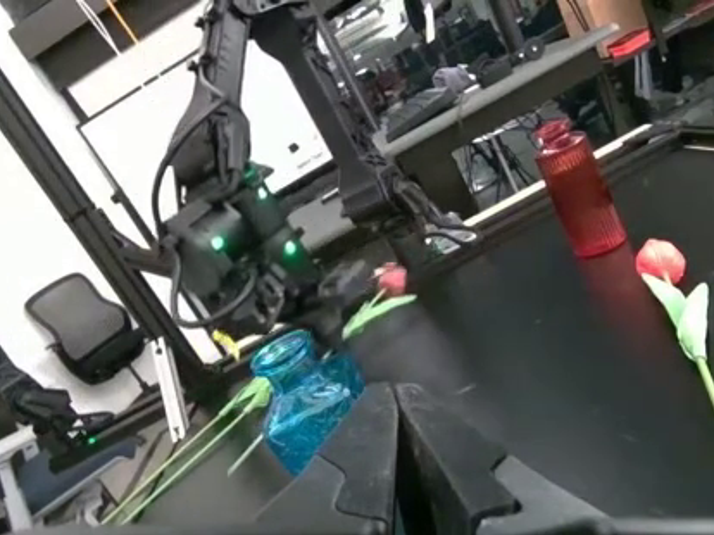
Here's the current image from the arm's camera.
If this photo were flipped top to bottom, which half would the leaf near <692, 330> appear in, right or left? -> right
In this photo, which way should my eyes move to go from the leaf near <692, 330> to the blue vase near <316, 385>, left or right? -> left
